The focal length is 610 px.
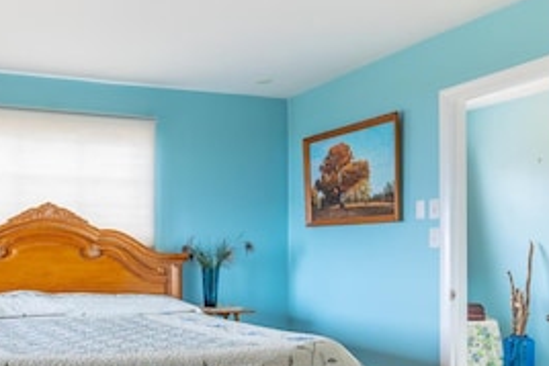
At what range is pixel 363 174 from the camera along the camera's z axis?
14.0ft

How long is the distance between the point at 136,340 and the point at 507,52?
2358mm

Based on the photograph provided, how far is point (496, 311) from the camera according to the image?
540cm

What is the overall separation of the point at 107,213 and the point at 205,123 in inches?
41.3

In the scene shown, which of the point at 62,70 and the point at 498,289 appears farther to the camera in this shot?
the point at 498,289

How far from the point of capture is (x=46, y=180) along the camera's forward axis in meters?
4.03

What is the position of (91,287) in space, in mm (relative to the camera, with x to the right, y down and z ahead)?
(-1239, 701, 3939)

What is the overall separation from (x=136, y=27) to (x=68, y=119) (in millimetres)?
1075

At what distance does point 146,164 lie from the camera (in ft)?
14.6

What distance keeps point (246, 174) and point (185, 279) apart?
95 centimetres

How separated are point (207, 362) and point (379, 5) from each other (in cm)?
208

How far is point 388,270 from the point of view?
404 centimetres

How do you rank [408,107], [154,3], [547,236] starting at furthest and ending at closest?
[547,236]
[408,107]
[154,3]

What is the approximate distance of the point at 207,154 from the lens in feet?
15.5

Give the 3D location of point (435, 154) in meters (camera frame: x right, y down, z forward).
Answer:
(0.87, -0.13, 3.82)

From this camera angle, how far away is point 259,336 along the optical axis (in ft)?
8.65

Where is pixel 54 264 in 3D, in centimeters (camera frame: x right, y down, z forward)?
(-146, 54, 384)

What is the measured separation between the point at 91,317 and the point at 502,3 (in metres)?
2.62

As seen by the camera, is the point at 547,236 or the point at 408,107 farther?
the point at 547,236

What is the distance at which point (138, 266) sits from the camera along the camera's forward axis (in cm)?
416

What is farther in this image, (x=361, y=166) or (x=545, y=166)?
(x=545, y=166)

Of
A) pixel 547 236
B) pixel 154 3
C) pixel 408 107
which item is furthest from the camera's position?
pixel 547 236

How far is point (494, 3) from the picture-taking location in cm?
347
